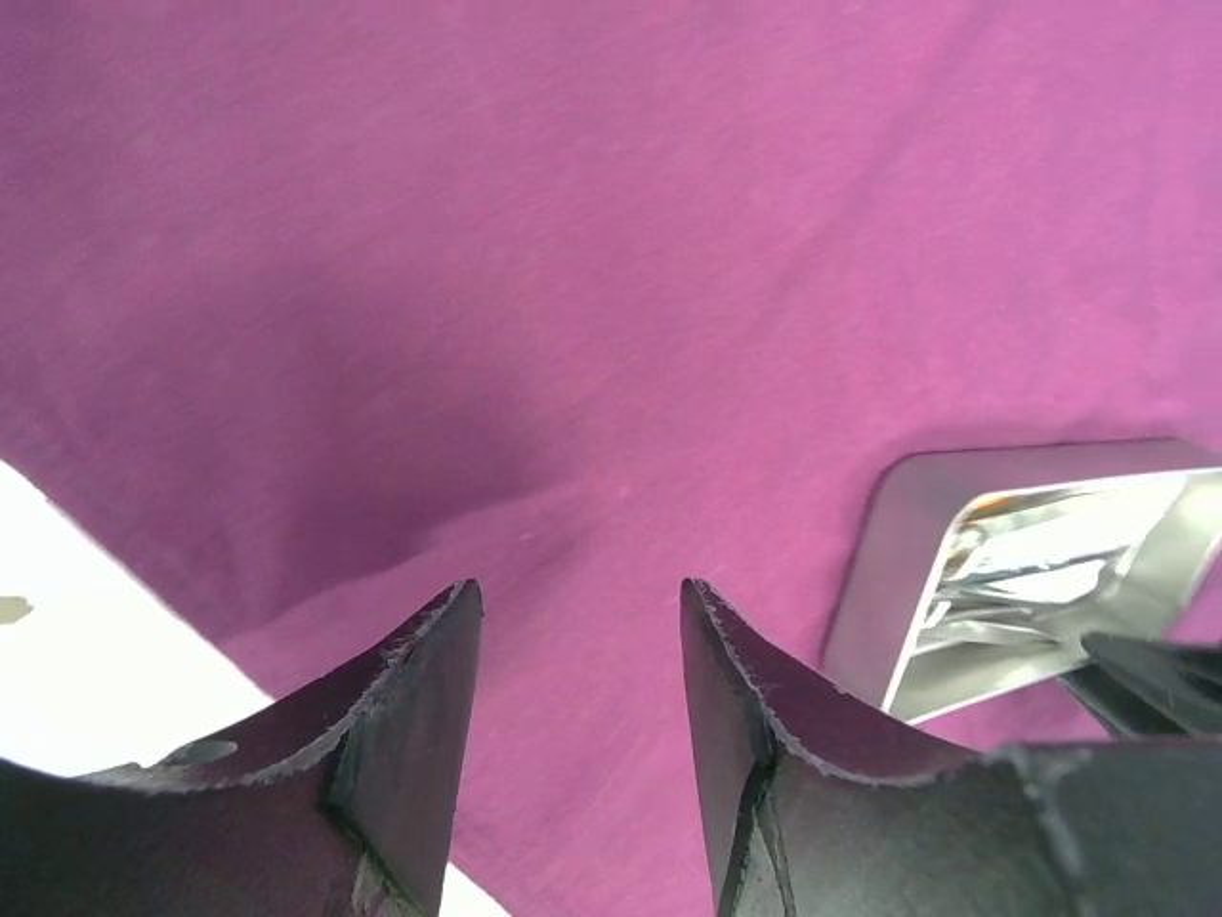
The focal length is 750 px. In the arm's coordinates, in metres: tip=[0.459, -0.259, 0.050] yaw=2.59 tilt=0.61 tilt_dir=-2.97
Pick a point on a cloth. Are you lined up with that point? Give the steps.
Cloth: pixel (566, 304)
Going straight down, the gripper lands at: (524, 517)
Gap right in the image ≈ 0.012 m
Gap up in the image ≈ 0.049 m
Image right, in the arm's axes = (cos(yaw), sin(yaw)) = (cos(2.59), sin(2.59)) = (-0.852, 0.524)
Image up, in the arm's axes = (-sin(yaw), cos(yaw)) = (-0.524, -0.852)
Move = gap right × image right + gap up × image up = 0.012 × (-0.852, 0.524) + 0.049 × (-0.524, -0.852) = (-0.036, -0.035) m
Target = tip + move = (0.459, -0.259) + (-0.036, -0.035) = (0.423, -0.294) m
Distance to move = √((-0.036)² + (-0.035)²) = 0.050 m
Lined up (within 0.02 m)? 0.050 ≥ 0.02, so no
